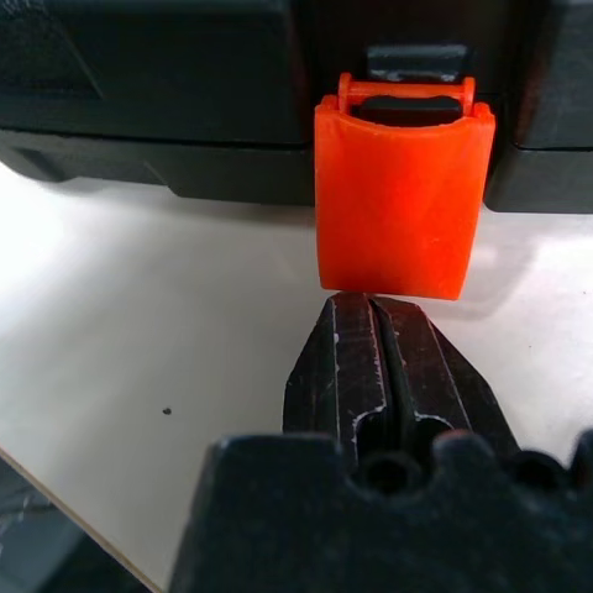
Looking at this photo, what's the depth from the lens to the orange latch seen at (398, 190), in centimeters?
Maybe 8.0 centimeters.
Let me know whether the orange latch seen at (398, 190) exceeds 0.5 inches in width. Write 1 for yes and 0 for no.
1
